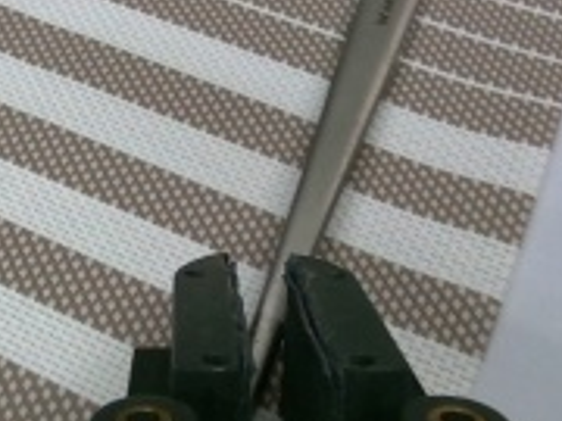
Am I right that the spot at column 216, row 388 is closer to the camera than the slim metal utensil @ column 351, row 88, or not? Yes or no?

yes

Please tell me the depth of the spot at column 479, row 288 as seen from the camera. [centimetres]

~12.3 cm

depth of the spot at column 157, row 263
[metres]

~0.118 m

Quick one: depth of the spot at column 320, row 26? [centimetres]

~15.0 cm

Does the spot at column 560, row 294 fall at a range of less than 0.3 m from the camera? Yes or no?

yes

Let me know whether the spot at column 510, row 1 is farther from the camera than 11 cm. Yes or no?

yes

